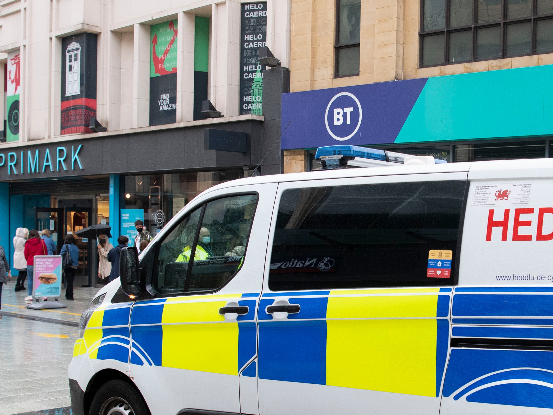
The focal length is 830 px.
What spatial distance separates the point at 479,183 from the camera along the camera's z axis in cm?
401

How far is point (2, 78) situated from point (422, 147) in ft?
55.3

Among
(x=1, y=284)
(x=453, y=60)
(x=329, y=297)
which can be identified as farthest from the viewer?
(x=1, y=284)

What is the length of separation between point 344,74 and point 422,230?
1336cm

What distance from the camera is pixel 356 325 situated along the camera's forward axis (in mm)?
4254

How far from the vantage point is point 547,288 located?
3622 millimetres

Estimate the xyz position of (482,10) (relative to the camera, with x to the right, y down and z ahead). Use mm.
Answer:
(3755, -3565, 15018)

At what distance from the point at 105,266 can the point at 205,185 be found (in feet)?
9.92

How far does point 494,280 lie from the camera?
381cm

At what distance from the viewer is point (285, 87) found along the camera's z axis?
17955 mm

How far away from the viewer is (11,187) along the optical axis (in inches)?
1085

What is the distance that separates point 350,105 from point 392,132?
1167 millimetres

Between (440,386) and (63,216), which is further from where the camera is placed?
(63,216)

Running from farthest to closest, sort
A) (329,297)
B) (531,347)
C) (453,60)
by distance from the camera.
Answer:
(453,60)
(329,297)
(531,347)

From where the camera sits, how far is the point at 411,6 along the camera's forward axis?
1611 cm

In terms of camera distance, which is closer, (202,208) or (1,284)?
(202,208)

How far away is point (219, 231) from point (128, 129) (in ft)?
55.1

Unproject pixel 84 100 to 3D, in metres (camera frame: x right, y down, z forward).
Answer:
(-5.15, -2.86, 23.01)

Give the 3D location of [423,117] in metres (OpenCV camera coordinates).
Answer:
(2.72, -1.65, 15.25)

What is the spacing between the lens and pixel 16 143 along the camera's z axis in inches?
1011

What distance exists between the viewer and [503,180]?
3930 millimetres

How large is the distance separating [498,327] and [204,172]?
53.9ft

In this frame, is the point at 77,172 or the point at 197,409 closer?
the point at 197,409
